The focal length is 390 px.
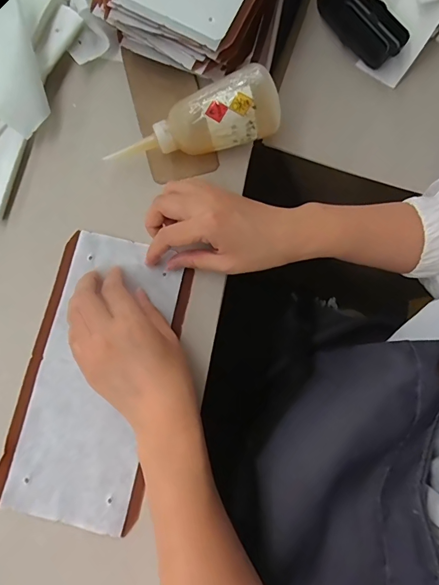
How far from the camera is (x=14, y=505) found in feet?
1.123

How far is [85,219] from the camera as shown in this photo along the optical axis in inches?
16.04

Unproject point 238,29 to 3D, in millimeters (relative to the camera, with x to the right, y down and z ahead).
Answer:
(17, -250, 352)

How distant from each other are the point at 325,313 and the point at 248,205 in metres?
0.324

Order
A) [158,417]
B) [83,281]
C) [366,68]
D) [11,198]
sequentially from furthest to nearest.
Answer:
[366,68], [11,198], [83,281], [158,417]

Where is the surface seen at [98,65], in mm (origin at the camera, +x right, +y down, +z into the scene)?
(-134, -251, 402)

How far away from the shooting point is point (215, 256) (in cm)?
34.6

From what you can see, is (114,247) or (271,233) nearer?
(271,233)

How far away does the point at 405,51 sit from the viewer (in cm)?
43.1

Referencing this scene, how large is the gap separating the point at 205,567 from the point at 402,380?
7.36 inches

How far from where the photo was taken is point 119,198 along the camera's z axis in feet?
1.358

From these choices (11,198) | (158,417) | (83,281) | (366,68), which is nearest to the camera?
(158,417)

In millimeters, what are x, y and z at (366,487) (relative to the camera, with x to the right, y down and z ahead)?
(87, 116, 251)

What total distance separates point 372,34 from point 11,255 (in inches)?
18.41

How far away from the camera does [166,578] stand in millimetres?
290

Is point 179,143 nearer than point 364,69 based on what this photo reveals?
Yes

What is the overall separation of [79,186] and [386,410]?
1.145ft

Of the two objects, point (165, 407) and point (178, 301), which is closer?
point (165, 407)

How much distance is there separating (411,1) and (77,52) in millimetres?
370

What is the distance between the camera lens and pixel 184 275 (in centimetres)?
37.8

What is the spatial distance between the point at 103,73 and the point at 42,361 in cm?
30.9

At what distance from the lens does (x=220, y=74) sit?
383mm

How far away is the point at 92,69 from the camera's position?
400 millimetres
